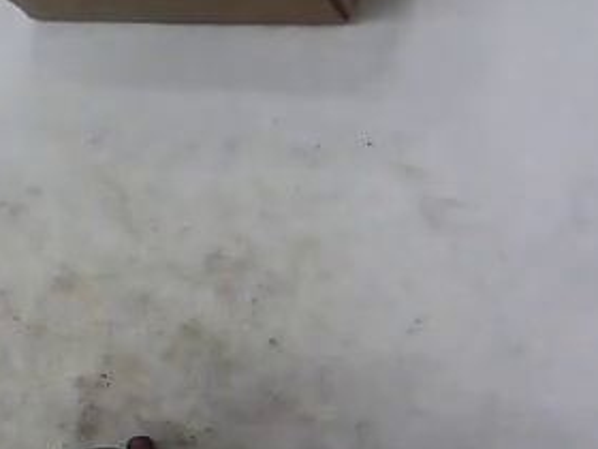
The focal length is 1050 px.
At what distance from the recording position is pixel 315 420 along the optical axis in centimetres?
32.8

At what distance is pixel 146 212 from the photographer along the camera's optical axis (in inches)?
15.14

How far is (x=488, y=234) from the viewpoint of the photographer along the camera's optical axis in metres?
0.33

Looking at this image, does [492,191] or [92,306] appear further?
[92,306]

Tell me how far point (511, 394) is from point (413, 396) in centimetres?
2.9

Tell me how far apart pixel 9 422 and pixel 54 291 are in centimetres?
5.1

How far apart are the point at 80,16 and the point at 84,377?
0.507 ft

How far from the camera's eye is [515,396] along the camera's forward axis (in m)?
0.31

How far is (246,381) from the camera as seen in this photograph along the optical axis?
34.2cm

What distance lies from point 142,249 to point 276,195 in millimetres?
54

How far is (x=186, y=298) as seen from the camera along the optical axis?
36.3 centimetres

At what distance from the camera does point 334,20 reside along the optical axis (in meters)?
0.38

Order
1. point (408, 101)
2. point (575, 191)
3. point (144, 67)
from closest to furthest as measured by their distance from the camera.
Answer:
point (575, 191)
point (408, 101)
point (144, 67)

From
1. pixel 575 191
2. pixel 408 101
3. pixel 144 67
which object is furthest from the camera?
pixel 144 67

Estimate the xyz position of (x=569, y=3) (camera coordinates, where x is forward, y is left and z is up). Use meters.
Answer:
(0.355, -0.087, 0.071)

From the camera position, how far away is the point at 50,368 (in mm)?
373

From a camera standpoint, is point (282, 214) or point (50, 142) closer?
point (282, 214)

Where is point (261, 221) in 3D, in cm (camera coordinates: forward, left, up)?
(36.5, 1.3, 0.1)

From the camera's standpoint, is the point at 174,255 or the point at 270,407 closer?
the point at 270,407

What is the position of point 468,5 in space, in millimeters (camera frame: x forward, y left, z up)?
(369, -57, 74)

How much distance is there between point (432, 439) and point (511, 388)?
0.090ft

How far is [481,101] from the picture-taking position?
1.156 ft

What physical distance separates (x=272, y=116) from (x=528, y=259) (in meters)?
0.11
